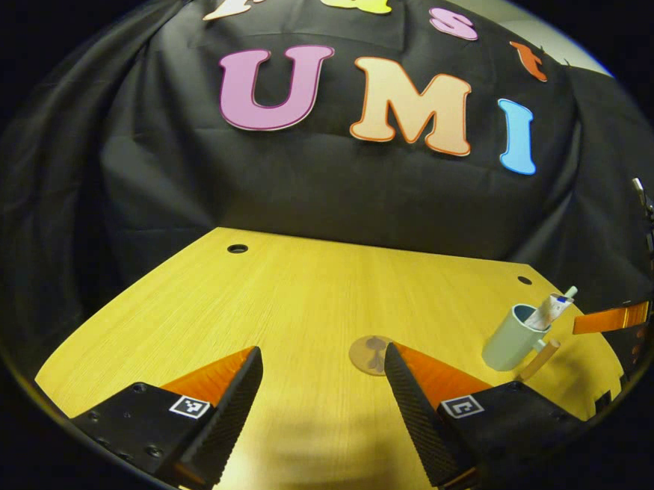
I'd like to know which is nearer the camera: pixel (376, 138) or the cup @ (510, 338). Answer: cup @ (510, 338)
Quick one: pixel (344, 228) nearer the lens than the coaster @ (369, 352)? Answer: no
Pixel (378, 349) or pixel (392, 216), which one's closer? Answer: pixel (378, 349)
